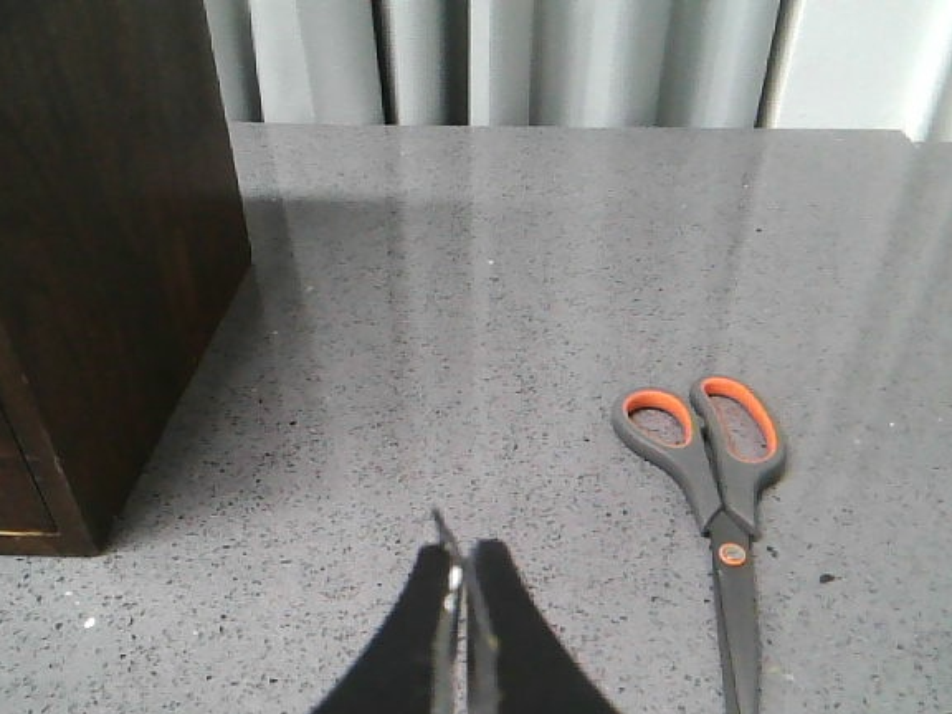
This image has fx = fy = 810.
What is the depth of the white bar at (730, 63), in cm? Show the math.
True span ≈ 8.3 cm
Edges: (666, 54), (766, 69)
Span in the image = sqrt((766 - 666)^2 + (69 - 54)^2) = 101 px
Distance = focal length * true span / span in the image = 810 * 8.3 / 101 = 66.6 cm
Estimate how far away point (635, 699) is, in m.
0.29
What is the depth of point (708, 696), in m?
0.29
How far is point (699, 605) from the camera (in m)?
0.32
